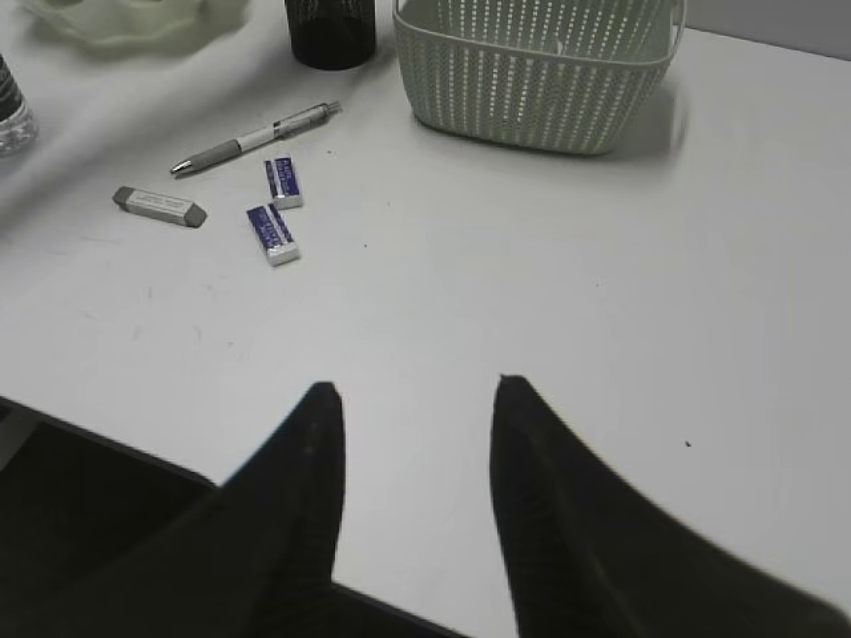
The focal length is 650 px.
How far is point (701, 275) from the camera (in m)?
0.441
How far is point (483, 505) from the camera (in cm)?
34.0
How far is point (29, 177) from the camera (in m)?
0.484
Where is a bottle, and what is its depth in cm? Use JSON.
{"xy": [19, 129], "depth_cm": 49.2}
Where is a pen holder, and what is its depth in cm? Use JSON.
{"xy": [333, 32], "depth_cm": 56.0}
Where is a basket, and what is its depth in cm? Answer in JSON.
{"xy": [536, 73], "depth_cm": 45.5}
